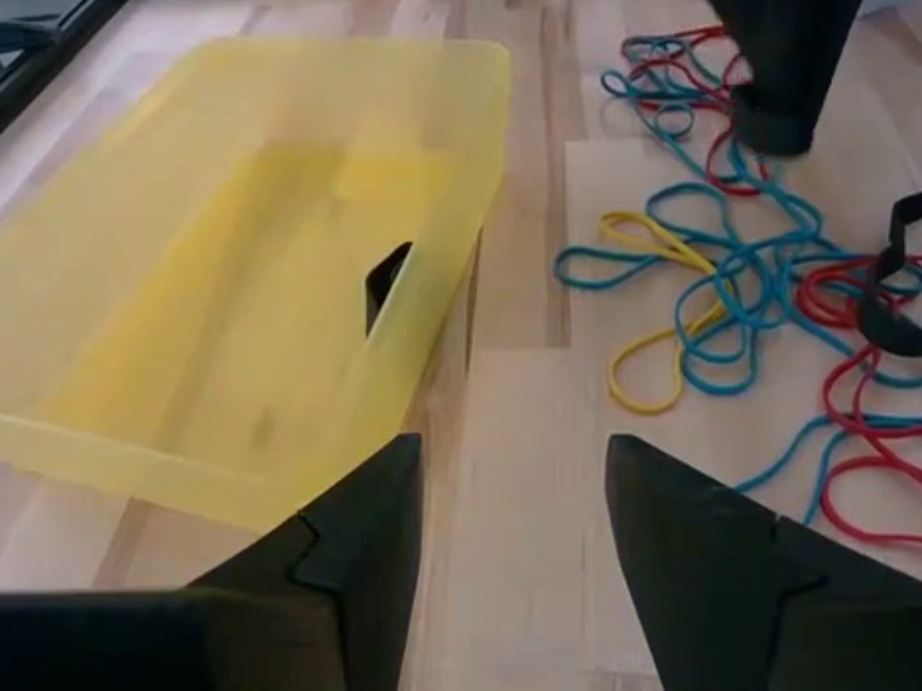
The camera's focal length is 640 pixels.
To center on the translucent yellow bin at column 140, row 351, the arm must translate left.
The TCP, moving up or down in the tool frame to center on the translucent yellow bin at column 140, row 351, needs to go 5cm down.
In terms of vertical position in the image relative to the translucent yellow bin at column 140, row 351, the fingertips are further down.
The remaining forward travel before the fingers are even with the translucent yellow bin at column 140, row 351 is 19cm.
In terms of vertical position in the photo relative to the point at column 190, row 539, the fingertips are further up.
